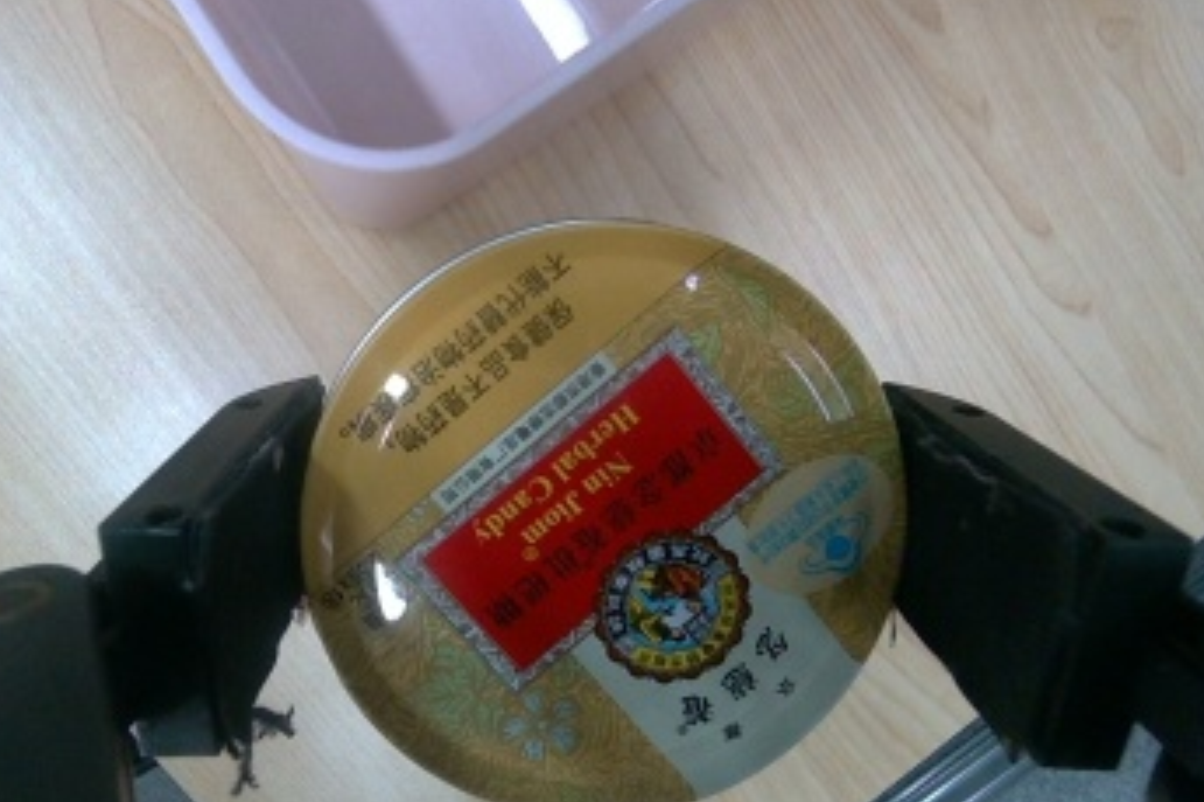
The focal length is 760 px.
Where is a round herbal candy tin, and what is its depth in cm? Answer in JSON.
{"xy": [603, 506], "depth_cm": 8.3}
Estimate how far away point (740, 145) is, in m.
0.249
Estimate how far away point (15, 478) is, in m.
0.226
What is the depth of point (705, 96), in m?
0.245
